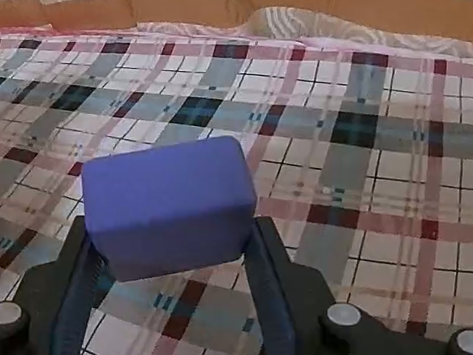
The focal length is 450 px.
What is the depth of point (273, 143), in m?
0.210
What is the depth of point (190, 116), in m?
0.239
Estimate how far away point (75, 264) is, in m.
0.094
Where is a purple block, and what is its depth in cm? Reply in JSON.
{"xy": [174, 208], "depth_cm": 9.7}
